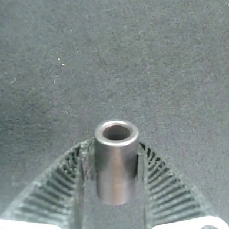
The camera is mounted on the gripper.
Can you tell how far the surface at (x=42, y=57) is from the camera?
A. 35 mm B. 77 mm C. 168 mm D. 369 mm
C. 168 mm
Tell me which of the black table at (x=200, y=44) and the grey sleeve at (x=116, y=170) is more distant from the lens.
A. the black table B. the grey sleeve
A. the black table
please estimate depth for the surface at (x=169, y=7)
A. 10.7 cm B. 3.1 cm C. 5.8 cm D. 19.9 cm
D. 19.9 cm
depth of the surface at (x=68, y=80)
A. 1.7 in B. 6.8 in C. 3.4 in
B. 6.8 in
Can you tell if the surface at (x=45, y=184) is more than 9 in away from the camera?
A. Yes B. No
B. No
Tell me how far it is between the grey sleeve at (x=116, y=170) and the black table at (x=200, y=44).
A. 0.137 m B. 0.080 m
A. 0.137 m
